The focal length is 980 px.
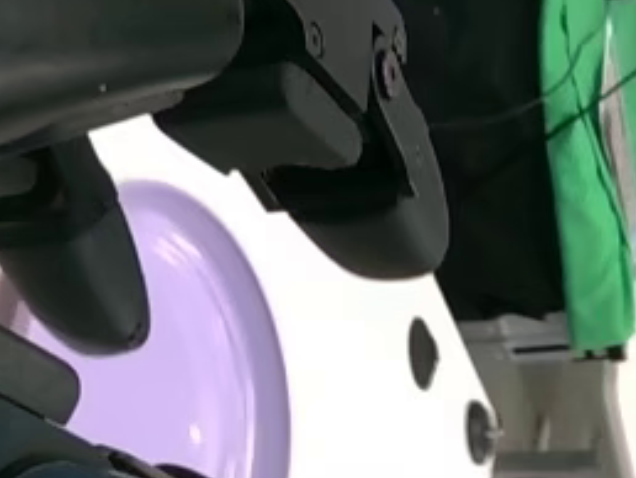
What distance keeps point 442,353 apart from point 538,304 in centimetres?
34.4

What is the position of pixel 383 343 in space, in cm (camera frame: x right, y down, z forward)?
(4.7, 7.8, 71.8)

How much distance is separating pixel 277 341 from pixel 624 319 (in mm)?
711

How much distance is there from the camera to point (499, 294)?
3.745 feet

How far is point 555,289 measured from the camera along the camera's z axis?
3.701 feet

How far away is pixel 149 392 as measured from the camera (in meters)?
0.44

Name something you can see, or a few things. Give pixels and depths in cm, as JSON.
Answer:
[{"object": "plate", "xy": [198, 346], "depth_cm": 48.4}]

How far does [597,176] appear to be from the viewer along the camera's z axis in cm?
104.4

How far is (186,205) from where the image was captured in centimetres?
47.5

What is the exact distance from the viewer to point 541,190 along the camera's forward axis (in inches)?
41.43

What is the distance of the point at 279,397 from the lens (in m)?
0.52

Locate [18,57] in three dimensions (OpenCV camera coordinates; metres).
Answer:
(-0.023, -0.014, 0.074)

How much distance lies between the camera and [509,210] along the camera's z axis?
42.13 inches
